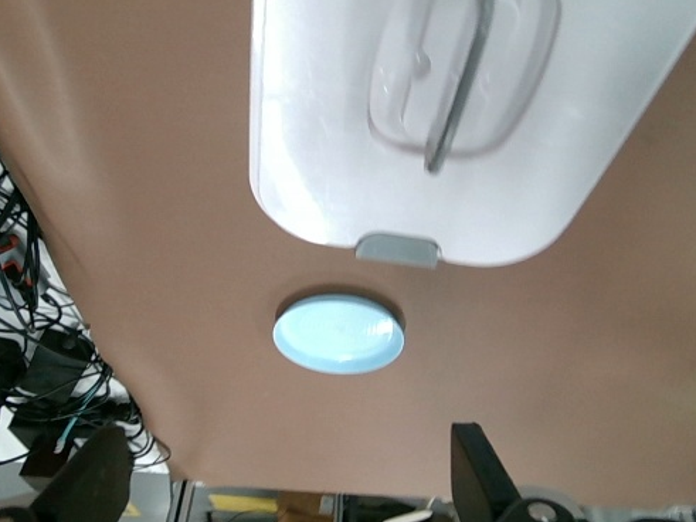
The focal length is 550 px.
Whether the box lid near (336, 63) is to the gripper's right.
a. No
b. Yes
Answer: b
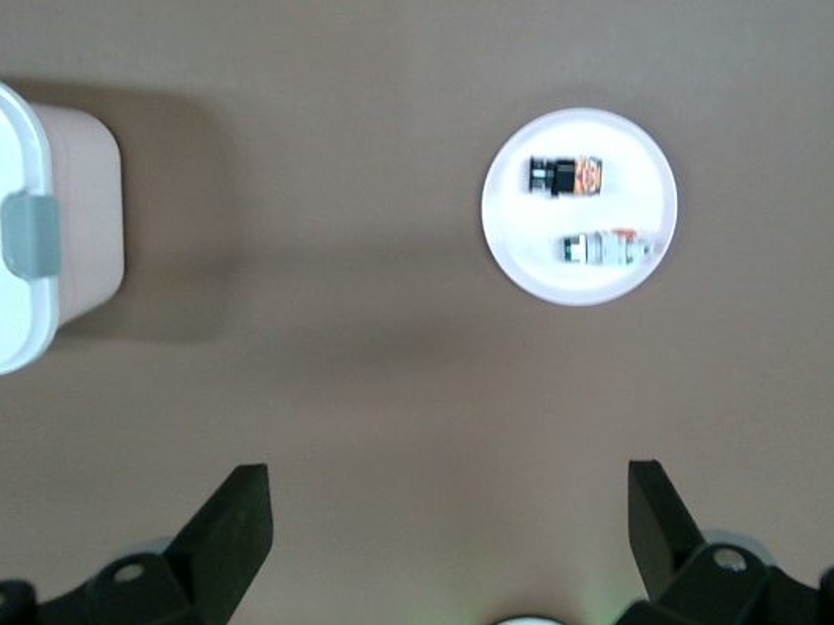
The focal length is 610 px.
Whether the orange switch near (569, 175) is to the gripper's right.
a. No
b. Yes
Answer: b
